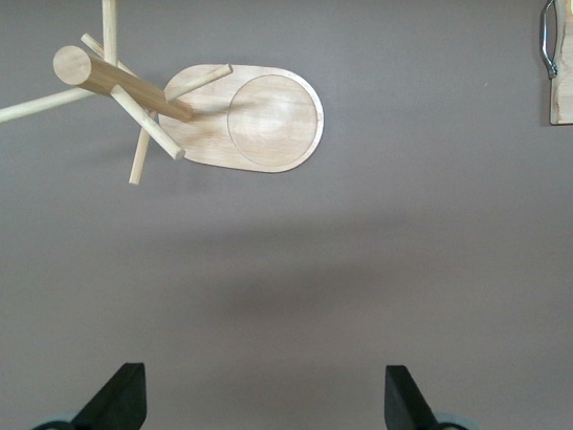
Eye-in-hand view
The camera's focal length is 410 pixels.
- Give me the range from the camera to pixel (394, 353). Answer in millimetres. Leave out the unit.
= 596
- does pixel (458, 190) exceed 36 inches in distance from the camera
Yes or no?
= No
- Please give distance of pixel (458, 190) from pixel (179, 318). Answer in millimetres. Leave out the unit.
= 435
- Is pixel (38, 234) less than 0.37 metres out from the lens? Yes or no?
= No
